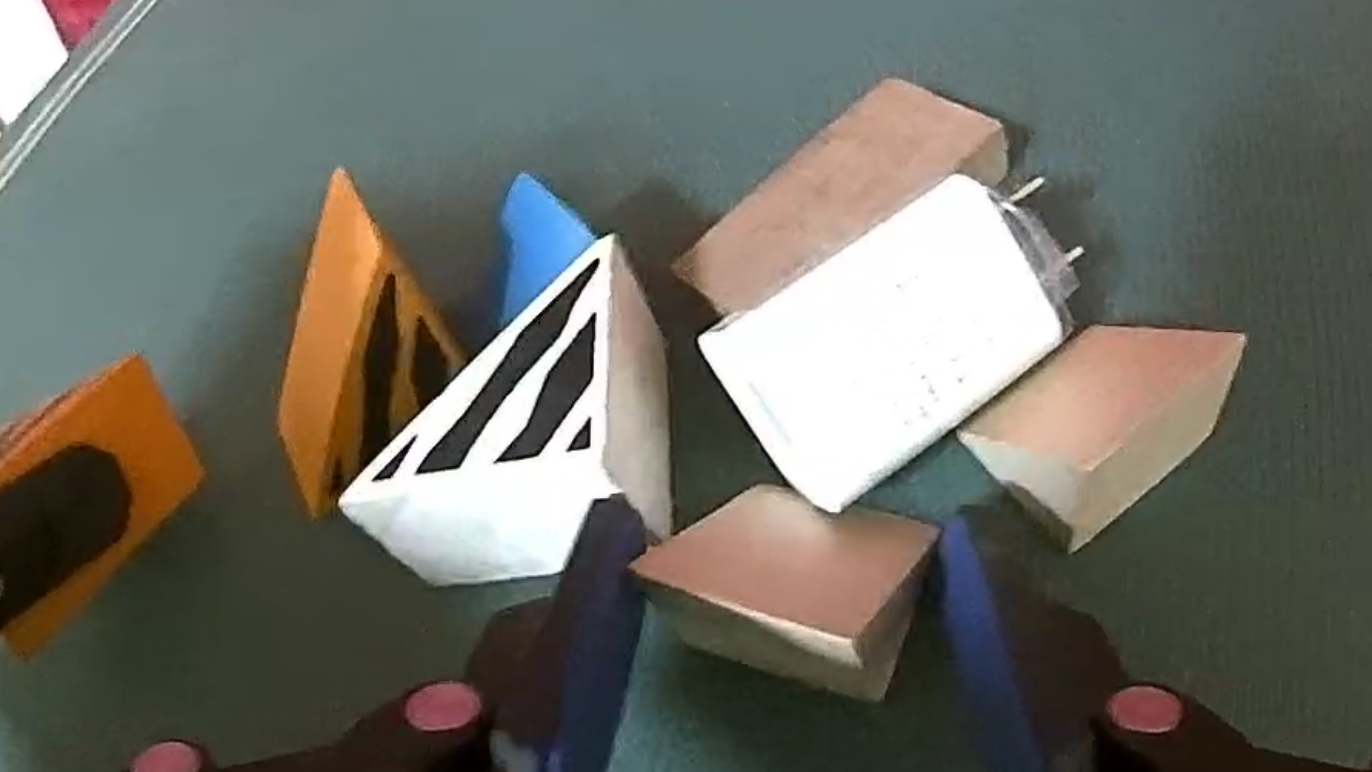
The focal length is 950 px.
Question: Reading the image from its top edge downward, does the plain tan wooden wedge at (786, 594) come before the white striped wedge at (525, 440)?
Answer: No

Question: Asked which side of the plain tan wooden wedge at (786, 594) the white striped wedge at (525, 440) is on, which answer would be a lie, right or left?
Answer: Right

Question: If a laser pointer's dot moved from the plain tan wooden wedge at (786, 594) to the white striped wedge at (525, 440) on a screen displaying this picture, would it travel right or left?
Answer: Left

